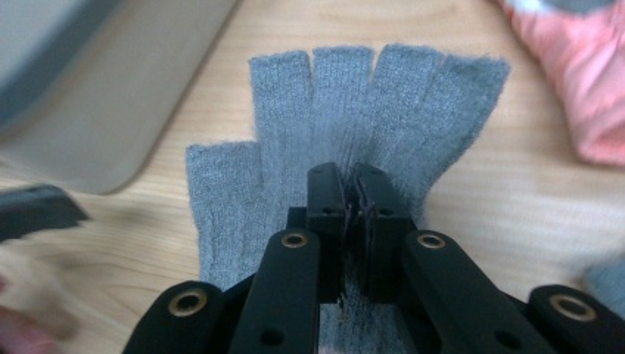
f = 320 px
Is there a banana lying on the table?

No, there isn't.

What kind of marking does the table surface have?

It has a light wood grain pattern.

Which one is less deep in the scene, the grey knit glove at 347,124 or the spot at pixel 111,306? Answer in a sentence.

That's the grey knit glove at 347,124.

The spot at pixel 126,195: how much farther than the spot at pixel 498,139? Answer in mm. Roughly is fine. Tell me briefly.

48 millimeters.

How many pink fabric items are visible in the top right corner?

There is one pink fabric item there.

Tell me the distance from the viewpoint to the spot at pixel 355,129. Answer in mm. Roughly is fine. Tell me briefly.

101 millimeters.

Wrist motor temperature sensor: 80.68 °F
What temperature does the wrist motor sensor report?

80.68 °F

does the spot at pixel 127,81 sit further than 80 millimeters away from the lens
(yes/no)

Yes

